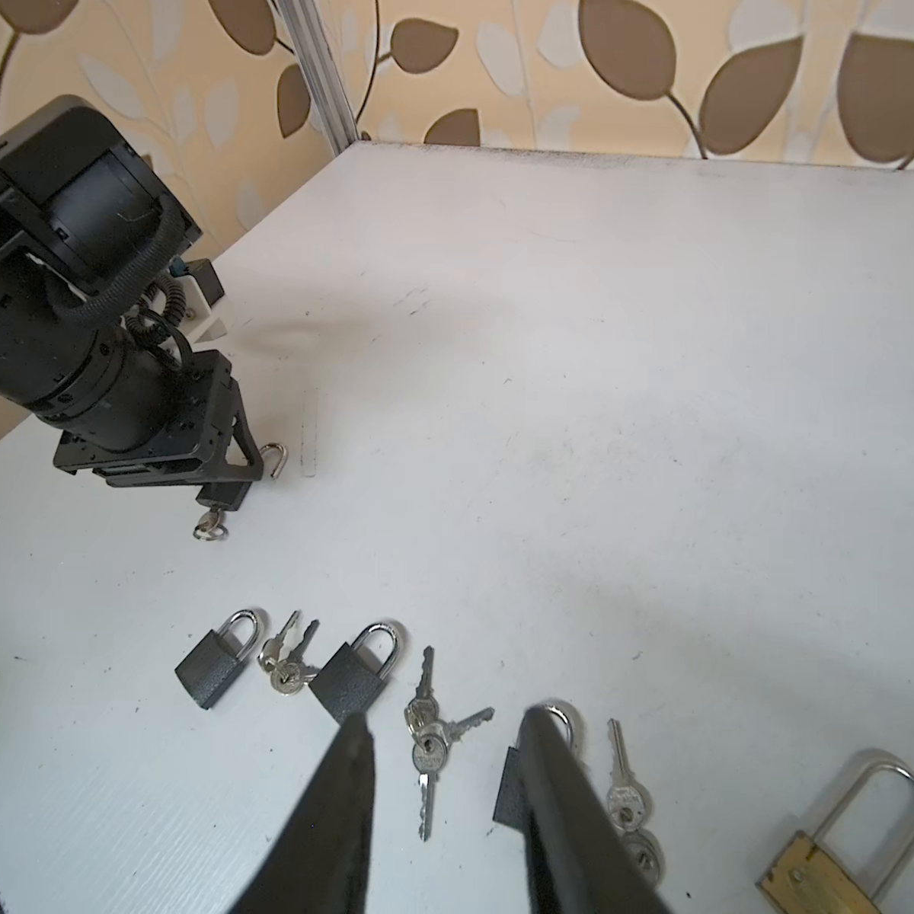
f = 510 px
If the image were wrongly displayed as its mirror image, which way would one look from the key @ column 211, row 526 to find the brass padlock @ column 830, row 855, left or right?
left
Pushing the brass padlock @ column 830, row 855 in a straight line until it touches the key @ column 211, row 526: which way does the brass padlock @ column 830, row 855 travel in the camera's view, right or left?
left
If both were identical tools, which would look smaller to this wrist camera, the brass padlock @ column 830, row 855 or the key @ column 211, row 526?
the key
